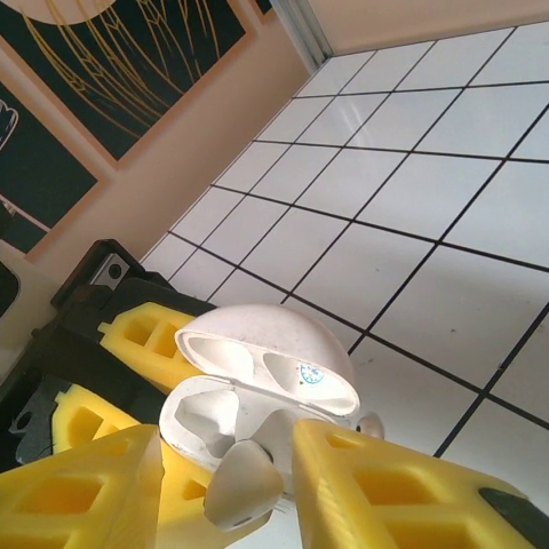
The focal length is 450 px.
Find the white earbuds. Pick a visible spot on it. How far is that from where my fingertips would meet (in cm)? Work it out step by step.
Where the fingertips would meet: pixel (225, 446), depth ~ 9.3 cm
White earbuds: pixel (245, 486), depth ~ 9.3 cm
Ahead = object depth - fingertip depth = 9.3 - 9.3 = 0.0 cm
Right of the fingertips ~ 0.4 cm
Down from the fingertips ~ 0.9 cm
Total distance = sqrt(ahead**2 + right**2 + down**2) = sqrt(0.0**2 + 0.4**2 + 0.9**2) = 1.0 cm
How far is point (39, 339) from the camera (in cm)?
15.3
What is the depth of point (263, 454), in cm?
9.7
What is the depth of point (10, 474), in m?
0.070
